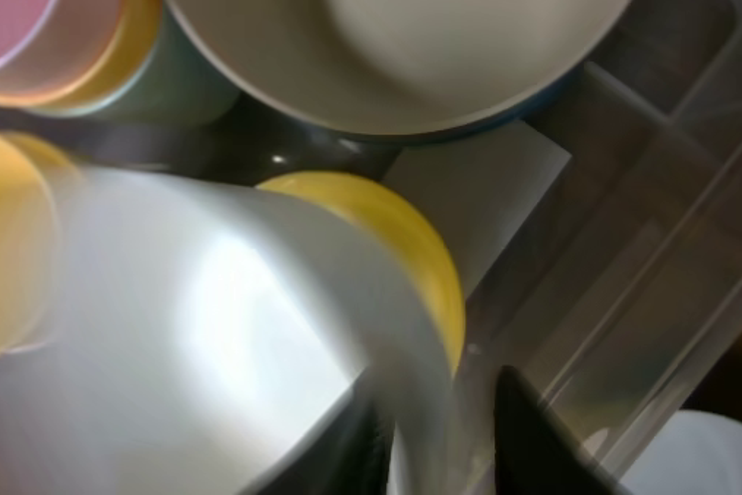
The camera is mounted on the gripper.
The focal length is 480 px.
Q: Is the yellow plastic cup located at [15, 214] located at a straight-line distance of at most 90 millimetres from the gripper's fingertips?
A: nope
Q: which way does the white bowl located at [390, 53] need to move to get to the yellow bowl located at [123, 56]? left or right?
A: left
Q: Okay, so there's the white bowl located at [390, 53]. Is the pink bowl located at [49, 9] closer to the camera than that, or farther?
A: closer
